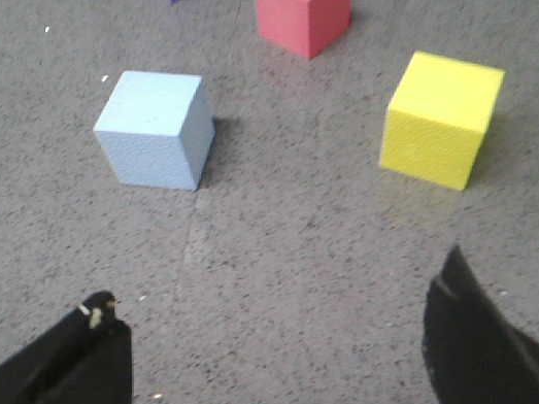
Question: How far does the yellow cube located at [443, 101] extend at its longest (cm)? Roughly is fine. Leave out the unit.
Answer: 8

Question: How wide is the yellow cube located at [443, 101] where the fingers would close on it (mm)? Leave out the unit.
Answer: 58

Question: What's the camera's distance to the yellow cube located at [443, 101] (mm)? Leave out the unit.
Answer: 322

